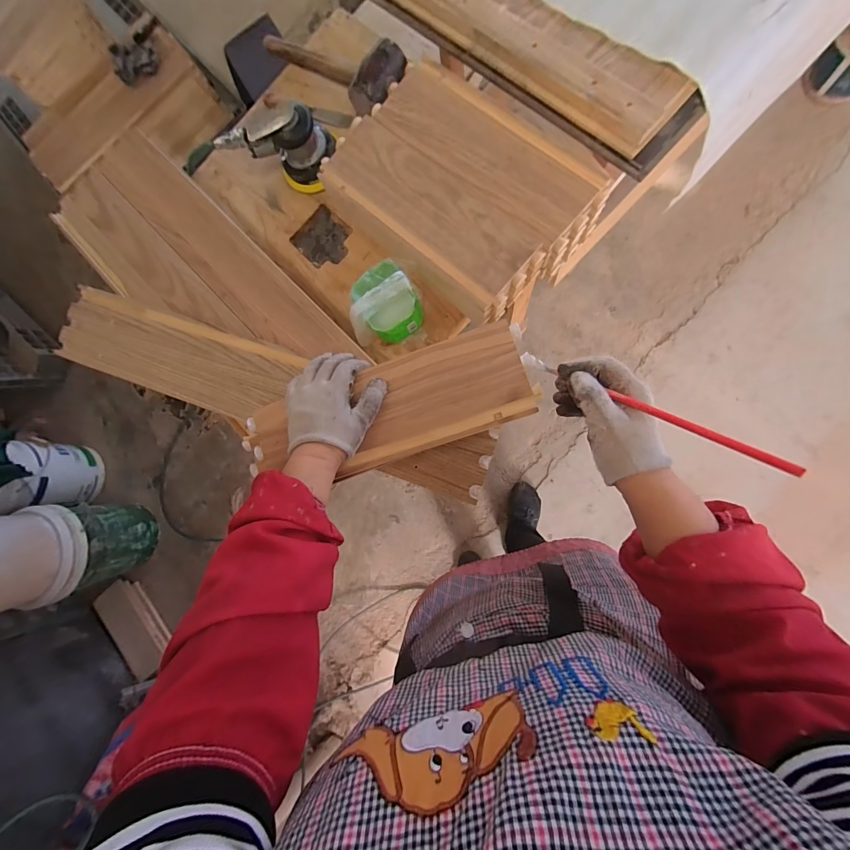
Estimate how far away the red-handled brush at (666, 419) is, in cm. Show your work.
Edges: (520, 358), (804, 475)
True size parallel to the image plane ≈ 27.3 cm
Size in pixels = √((804 − 520)² + (475 − 358)²) = 307 px
Focal length ≈ 360 px
Depth = focal length × true size ÷ size in pixels = 360 × 27.3 ÷ 307 = 32.0 cm
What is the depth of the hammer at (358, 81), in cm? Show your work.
Edges: (267, 36), (371, 112)
True size parallel to the image plane ≈ 22.8 cm
Size in pixels = √((371 − 267)² + (112 − 36)²) = 129 px
Depth = focal length × true size ÷ size in pixels = 360 × 22.8 ÷ 129 = 63.6 cm
